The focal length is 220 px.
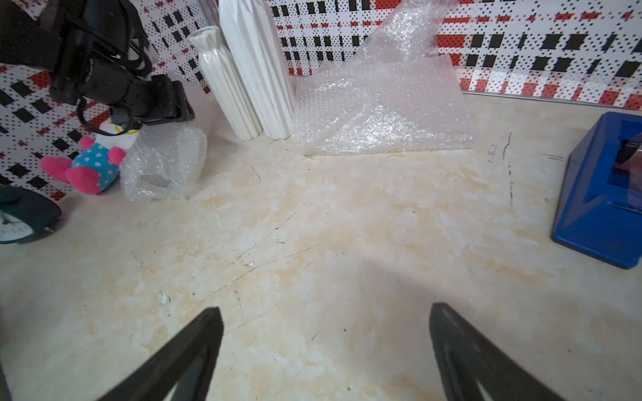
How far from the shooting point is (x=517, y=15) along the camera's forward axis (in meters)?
0.379

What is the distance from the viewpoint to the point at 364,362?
0.218 metres

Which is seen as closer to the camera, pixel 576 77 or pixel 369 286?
pixel 369 286

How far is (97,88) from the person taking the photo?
284 millimetres

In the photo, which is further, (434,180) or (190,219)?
(190,219)

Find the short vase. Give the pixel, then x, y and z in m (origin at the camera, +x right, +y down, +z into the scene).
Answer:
(223,79), at (-0.174, -0.190, 0.389)

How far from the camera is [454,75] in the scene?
16.01 inches

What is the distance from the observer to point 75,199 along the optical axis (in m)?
0.479

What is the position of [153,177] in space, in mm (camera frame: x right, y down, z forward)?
(-276, -30, 365)

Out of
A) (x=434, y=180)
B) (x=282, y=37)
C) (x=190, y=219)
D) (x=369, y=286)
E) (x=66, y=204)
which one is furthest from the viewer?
(x=282, y=37)

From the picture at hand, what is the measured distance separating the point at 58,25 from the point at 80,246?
0.319 metres

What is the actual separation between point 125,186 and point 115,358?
230 mm

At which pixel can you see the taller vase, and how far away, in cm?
(264, 69), 36.3 cm

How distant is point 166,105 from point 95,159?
214 mm

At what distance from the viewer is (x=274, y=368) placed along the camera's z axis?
22.8 centimetres

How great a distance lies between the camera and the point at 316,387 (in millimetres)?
213

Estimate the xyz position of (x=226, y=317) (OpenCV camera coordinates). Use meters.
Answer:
(-0.116, 0.133, 0.267)

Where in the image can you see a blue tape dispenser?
(605, 194)

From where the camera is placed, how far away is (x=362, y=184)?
0.353 m

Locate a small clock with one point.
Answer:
(20, 219)

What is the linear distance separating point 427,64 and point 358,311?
1.400ft
